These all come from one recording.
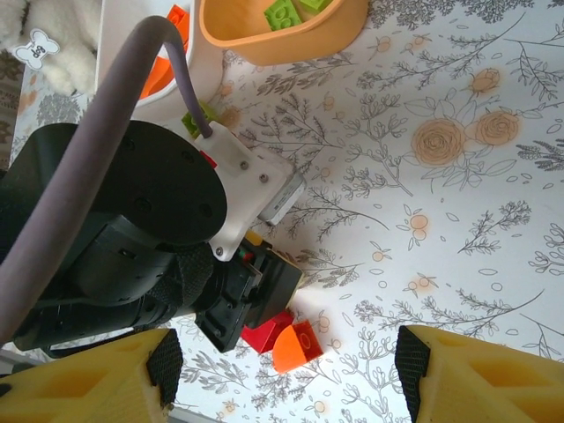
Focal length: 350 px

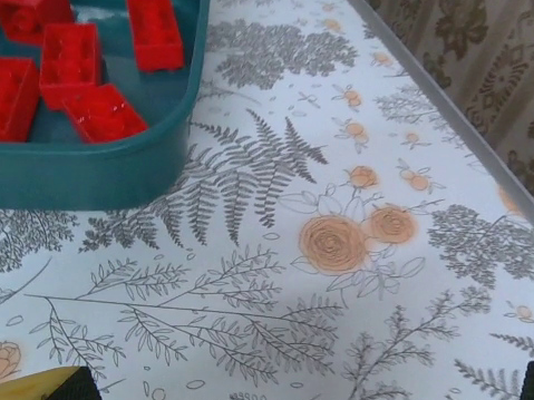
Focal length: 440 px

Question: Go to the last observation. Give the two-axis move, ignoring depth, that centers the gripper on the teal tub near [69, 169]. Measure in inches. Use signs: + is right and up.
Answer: [-4.2, 0.4]

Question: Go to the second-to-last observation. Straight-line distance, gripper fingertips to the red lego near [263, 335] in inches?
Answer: 8.1

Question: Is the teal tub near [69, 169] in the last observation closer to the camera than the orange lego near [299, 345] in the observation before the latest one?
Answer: Yep

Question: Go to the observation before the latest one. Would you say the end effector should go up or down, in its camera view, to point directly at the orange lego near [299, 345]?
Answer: down

